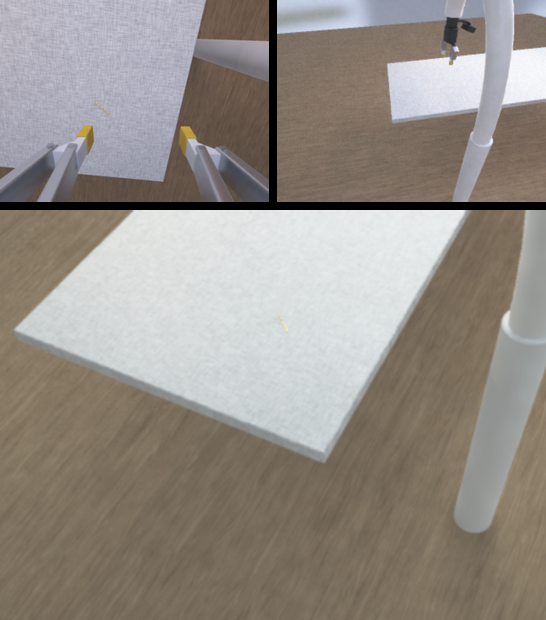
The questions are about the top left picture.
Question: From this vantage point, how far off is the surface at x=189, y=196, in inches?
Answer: 55.4 inches.

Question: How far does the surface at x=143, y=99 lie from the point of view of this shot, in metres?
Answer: 0.383 metres.

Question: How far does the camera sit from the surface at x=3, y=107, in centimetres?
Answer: 39.4 centimetres.

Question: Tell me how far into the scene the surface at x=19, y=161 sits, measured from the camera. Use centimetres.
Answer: 45.4 centimetres.

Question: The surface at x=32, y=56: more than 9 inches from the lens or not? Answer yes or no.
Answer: Yes.

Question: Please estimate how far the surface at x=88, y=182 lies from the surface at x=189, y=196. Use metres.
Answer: 0.874 metres.

